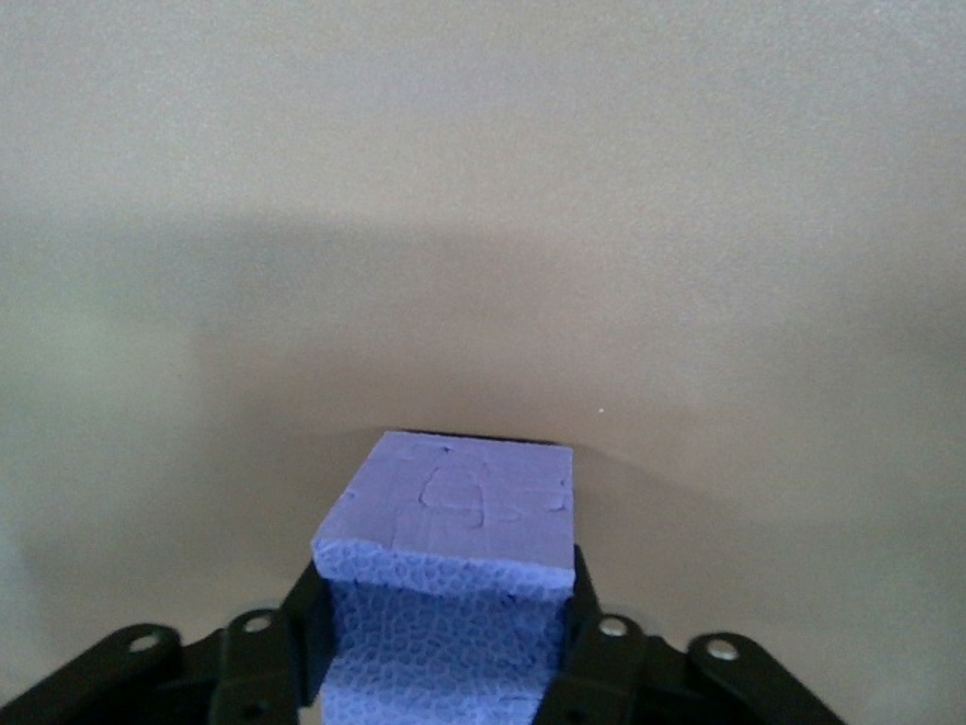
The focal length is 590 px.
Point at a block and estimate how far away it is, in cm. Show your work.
Pixel: (444, 547)
Endpoints: (325, 578), (574, 578)
Apparent size = 574 − 325 = 249 px
Real size ≈ 5.7 cm
Distance = focal length × real size / apparent size = 590 × 5.7 / 249 = 13.5 cm
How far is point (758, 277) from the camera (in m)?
0.17
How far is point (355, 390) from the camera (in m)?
0.20
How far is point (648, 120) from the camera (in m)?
0.15
